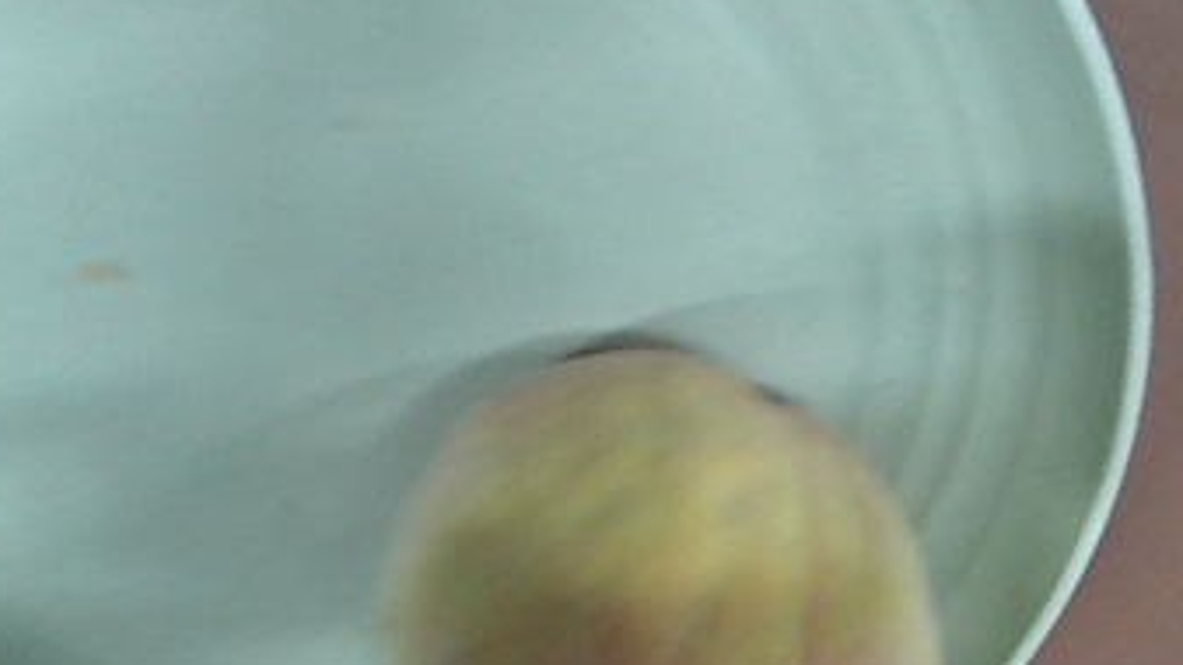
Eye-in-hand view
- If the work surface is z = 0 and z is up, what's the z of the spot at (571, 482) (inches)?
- About 1.6 inches.
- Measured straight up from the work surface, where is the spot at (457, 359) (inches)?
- About 0.0 inches.
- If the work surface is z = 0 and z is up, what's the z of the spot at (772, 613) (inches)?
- About 2.1 inches.
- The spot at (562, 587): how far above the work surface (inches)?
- About 2.1 inches.
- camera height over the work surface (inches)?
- About 7.5 inches.
